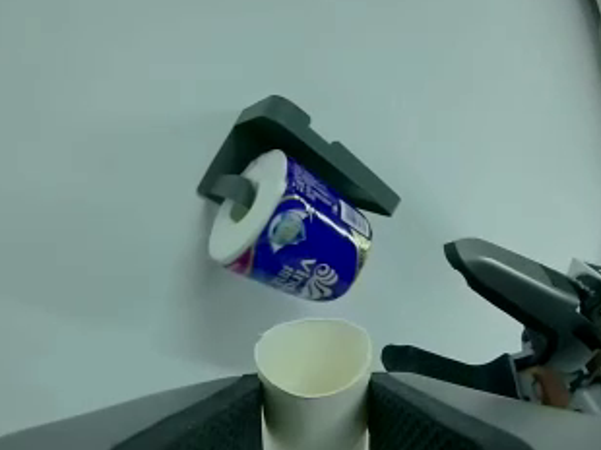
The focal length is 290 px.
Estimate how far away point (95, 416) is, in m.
0.06
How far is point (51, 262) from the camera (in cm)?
22.3
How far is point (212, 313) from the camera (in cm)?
31.7
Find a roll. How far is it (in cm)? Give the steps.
Position in the image: (301, 239)
Edge pixels: (262, 283), (325, 185)
Span in the image = √((325 - 262)² + (283 - 185)²) = 117 px
Real span ≈ 8.5 cm
Distance from the camera = focal length × real span / span in the image = 290 × 8.5 / 117 = 21.1 cm
